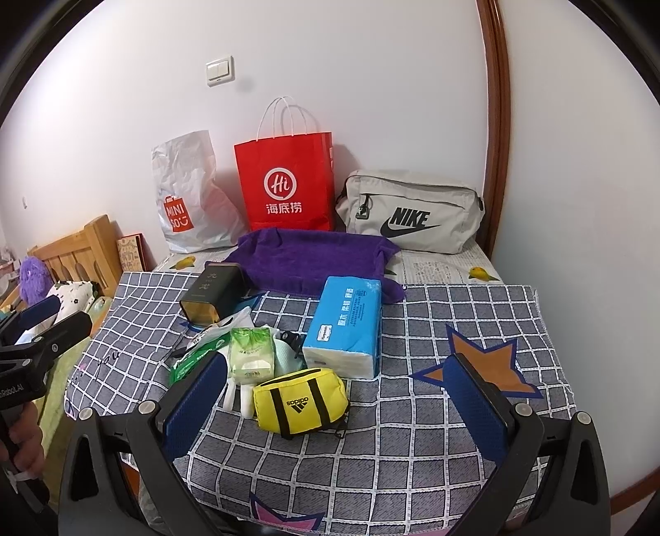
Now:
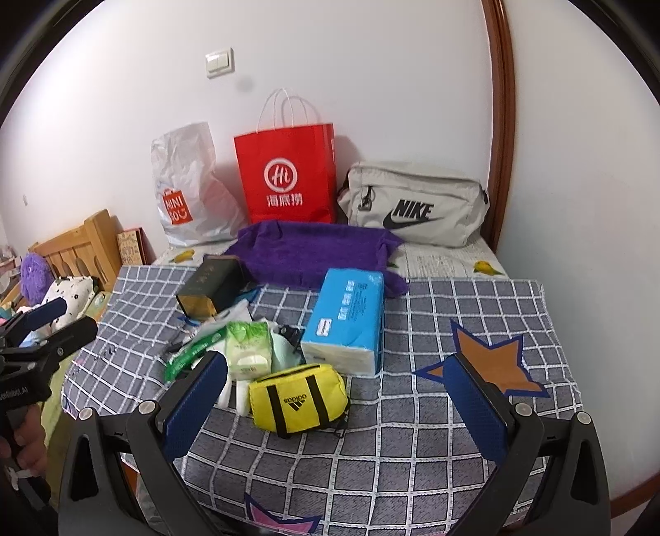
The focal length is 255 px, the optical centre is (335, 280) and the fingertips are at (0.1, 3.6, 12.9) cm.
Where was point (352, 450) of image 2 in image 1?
[352, 449]
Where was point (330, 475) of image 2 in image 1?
[332, 473]
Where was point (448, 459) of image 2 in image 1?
[445, 458]
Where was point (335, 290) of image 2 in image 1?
[335, 297]
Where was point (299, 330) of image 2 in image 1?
[300, 335]
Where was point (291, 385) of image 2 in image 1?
[293, 389]
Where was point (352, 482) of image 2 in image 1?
[353, 480]
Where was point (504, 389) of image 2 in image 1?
[501, 390]
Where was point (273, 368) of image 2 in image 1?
[276, 372]
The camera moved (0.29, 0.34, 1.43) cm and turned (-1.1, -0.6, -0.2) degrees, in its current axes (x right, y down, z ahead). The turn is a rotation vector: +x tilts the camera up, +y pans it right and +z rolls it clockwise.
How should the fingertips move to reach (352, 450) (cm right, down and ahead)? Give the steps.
Same point in image 1: (352, 449)
Lens distortion: too large to triangulate
Depth by eye ≈ 21.8 cm
Right of the camera ≈ 1.7 cm
Down from the camera ≈ 17.3 cm
From the fingertips = (right, down, depth) - fingertips = (1.7, 17.3, 21.8) - (0.1, 3.6, 12.9) = (1.6, 13.7, 8.9) cm
Between the fingers? no
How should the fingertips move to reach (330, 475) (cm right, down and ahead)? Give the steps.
Same point in image 1: (332, 473)
Lens distortion: too large to triangulate
Depth by eye ≈ 19.5 cm
Right of the camera ≈ -0.5 cm
Down from the camera ≈ 19.0 cm
From the fingertips = (right, down, depth) - fingertips = (-0.5, 19.0, 19.5) - (0.1, 3.6, 12.9) = (-0.6, 15.4, 6.6) cm
Between the fingers? no
